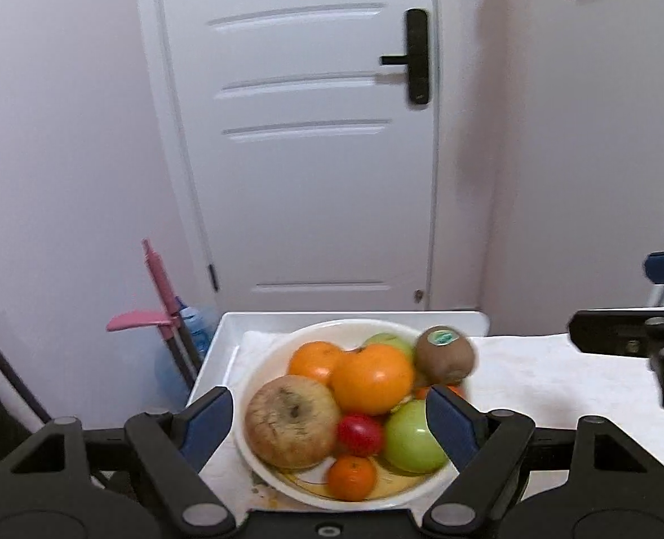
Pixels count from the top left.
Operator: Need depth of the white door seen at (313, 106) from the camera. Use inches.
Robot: approximately 45.0 inches
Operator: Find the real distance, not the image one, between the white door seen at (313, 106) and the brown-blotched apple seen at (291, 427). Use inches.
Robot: approximately 41.0 inches
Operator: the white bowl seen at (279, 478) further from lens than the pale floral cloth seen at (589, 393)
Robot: no
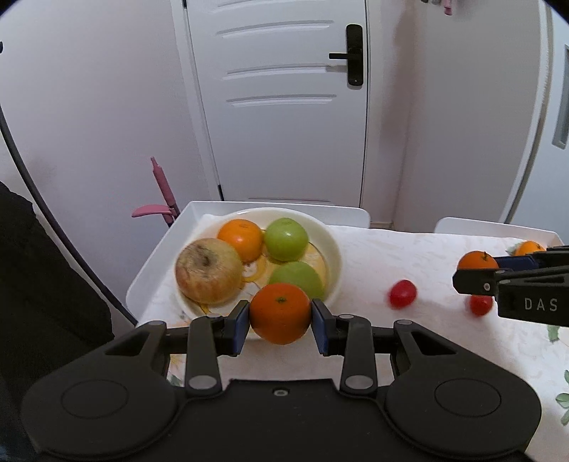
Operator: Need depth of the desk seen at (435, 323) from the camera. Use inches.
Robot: approximately 9.9 inches
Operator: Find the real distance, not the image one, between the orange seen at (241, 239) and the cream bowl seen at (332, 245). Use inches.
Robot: approximately 4.3 inches
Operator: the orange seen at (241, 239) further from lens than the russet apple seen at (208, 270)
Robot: yes
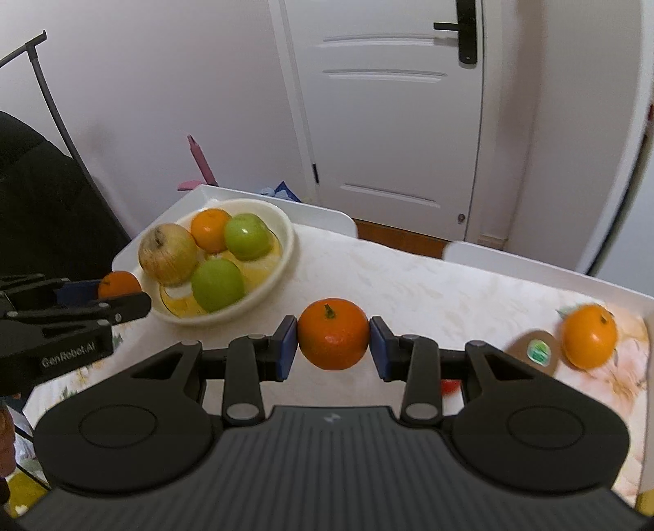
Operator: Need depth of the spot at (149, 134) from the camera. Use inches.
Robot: approximately 29.3 inches
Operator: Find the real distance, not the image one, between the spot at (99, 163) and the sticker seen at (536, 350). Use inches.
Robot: approximately 37.7 inches
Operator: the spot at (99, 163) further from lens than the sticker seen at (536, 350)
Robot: yes
